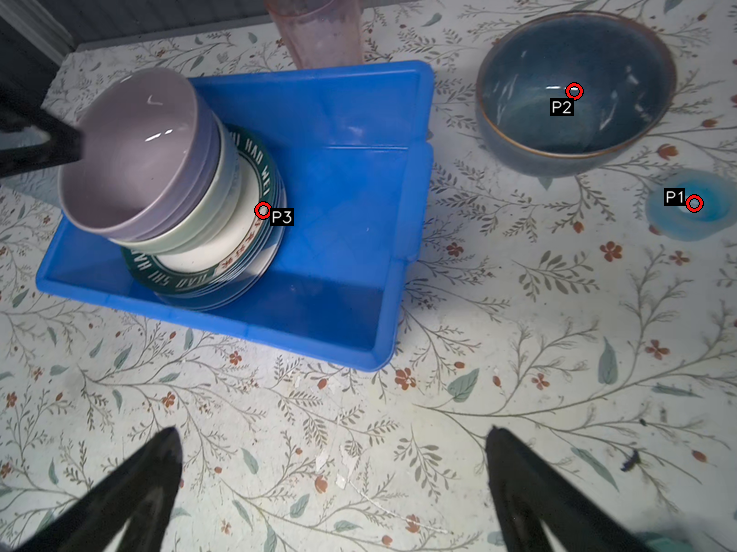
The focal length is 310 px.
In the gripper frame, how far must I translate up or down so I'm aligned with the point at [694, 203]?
According to the wrist camera, the point at [694, 203] sits relative to the claw's center line at 1.8 cm up.
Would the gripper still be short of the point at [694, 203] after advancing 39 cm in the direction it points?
No.
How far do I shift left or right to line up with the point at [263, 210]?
Measured sideways from the fingers, the position of the point at [263, 210] is 7.2 cm left.
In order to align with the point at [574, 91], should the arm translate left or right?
To grasp the point at [574, 91], the jaws have to slide right.
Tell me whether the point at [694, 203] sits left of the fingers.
No.
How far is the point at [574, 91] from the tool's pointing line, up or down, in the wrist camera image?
The up/down move of the end effector in its own frame that lines it up with the point at [574, 91] is 9.7 cm up.
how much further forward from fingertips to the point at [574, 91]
For the fingertips to be even with the point at [574, 91], the arm must advance 27.9 cm.
